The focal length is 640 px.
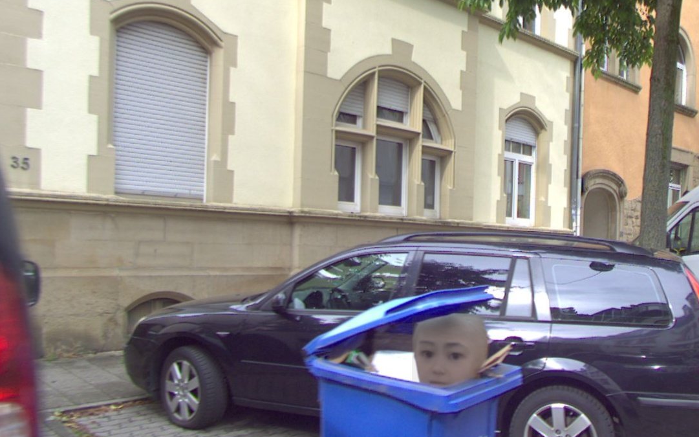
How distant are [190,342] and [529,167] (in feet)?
31.8

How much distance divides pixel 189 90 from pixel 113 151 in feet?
4.30

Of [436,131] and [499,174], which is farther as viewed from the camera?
[499,174]

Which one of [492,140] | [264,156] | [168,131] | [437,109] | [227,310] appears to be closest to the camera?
[227,310]

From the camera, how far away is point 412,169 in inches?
412

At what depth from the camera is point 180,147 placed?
27.4ft

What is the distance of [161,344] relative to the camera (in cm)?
508

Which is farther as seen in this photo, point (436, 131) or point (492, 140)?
point (492, 140)

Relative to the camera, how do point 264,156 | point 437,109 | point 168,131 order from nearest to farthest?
1. point 168,131
2. point 264,156
3. point 437,109

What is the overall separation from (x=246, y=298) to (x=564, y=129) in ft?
33.3

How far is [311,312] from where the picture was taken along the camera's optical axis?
14.6 ft

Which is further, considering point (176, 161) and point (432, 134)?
point (432, 134)

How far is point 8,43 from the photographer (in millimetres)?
1132

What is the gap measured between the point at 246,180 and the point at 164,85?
1.48m

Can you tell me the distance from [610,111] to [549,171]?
2.91m

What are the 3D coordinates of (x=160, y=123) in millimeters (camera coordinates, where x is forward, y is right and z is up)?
(8184, -2314, 1112)

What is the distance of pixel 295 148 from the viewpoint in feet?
29.9

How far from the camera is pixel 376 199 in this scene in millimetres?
11611

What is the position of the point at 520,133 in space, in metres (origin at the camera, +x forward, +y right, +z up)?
(12.70, 3.42, 1.63)

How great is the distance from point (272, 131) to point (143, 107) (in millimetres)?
1700

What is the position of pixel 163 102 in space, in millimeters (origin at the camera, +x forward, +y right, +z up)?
(8236, -2279, 1369)

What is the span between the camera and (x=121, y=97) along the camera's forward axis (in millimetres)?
7878

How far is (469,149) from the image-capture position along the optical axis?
11.1m
